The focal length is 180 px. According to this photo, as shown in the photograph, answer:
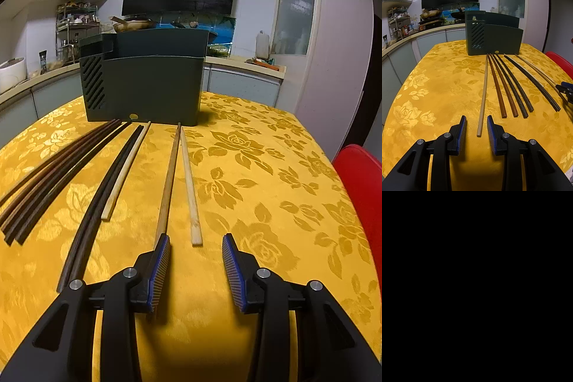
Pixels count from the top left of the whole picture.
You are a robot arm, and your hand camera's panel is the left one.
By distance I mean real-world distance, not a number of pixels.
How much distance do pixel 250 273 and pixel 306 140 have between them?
34.5 centimetres

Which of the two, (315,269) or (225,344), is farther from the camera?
(315,269)

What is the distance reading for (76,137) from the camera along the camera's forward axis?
0.240m

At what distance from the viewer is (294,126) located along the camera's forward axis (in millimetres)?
357

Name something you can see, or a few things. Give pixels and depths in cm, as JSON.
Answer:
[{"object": "long dark chopstick", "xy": [97, 203], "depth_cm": 14.6}, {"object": "short light chopstick", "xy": [191, 188], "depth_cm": 16.8}, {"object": "longer tan chopstick", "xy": [168, 185], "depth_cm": 17.3}]

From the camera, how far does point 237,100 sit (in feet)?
1.440

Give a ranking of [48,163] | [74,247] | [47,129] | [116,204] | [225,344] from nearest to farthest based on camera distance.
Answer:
[225,344] → [74,247] → [116,204] → [48,163] → [47,129]

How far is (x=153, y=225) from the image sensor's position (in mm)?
140

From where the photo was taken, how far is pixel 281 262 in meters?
0.122

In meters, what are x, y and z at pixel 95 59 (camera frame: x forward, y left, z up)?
(0.200, 0.152, 0.210)

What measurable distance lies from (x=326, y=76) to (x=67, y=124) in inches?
34.50

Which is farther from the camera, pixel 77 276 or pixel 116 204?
pixel 116 204

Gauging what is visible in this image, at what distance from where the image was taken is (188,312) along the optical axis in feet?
0.309

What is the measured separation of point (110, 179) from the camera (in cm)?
16.8

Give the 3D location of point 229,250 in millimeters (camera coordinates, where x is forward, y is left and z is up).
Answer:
(97, -22, -34)

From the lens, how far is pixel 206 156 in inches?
8.49

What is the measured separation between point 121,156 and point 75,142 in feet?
0.313
